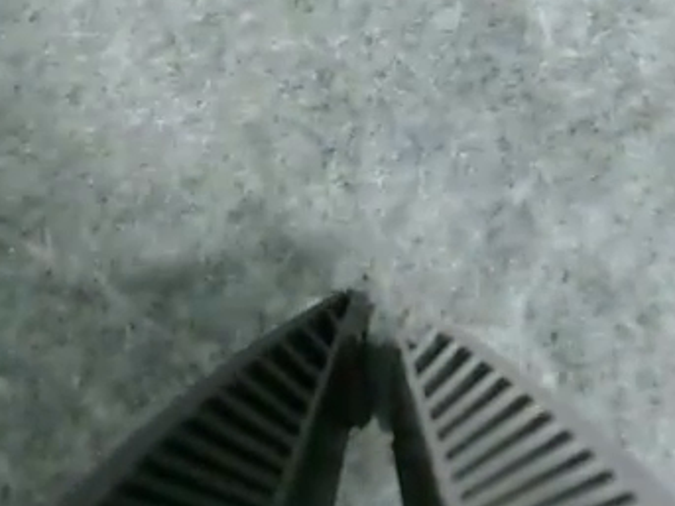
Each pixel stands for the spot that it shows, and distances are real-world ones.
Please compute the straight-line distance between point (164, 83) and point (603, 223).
7.5 cm
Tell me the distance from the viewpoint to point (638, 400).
13.3 cm
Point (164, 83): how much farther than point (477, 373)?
4.1 cm
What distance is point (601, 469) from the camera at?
8.8 cm
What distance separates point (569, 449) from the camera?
9.2 cm
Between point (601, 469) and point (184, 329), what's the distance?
7.8 cm
